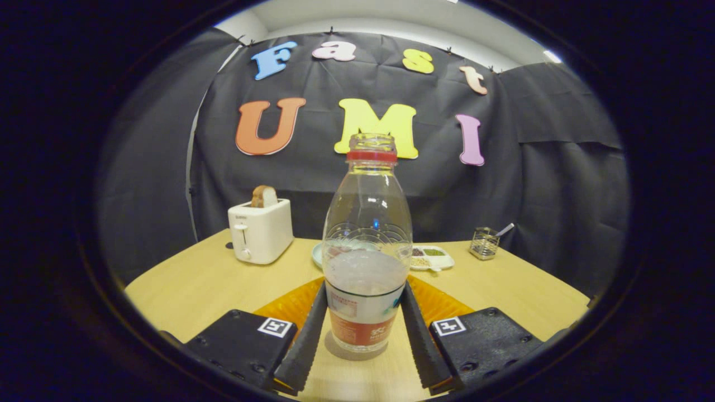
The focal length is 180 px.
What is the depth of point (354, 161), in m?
0.104
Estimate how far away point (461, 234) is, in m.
0.739
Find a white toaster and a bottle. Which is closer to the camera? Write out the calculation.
White toaster: at (259, 225), depth ≈ 34.5 cm
Bottle: at (368, 222), depth ≈ 10.0 cm
Depths: 10.0 < 34.5
Answer: bottle
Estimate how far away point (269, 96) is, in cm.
54.1
